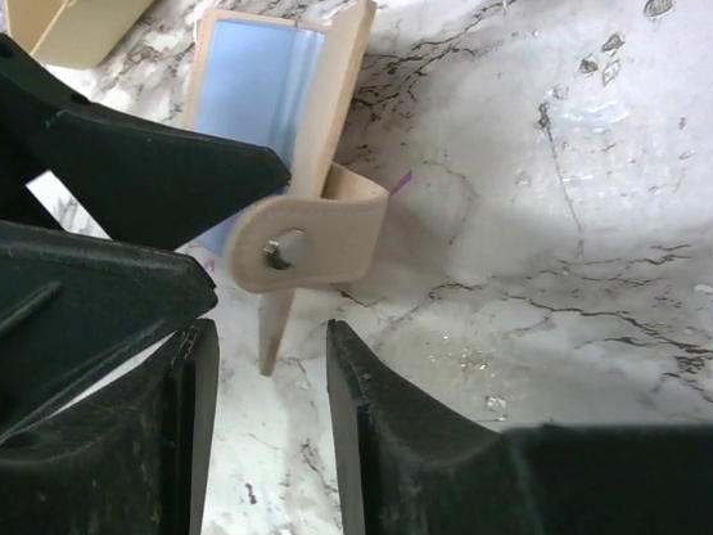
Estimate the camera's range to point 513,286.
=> 7 in
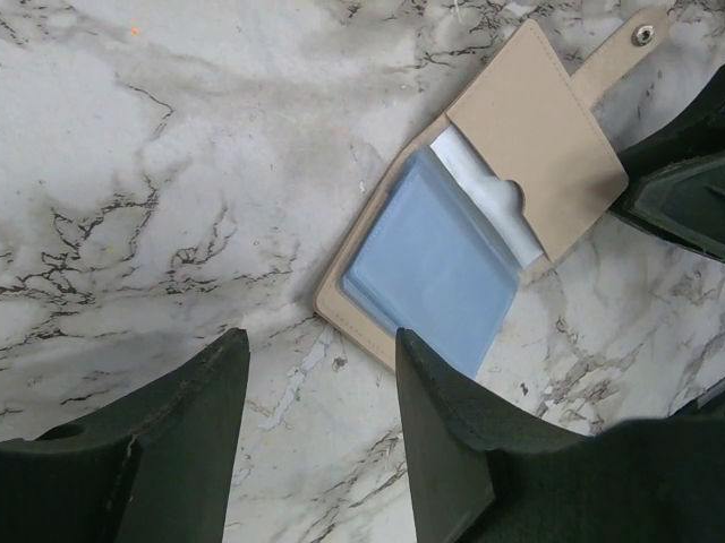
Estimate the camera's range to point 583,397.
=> 13 in
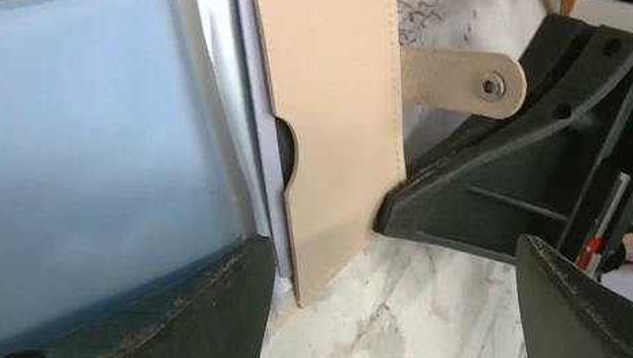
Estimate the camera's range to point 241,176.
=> 6 in
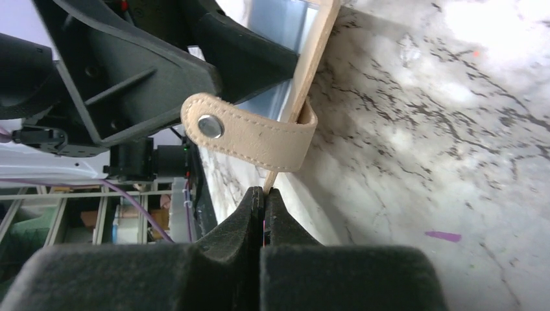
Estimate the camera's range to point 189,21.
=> 8 in
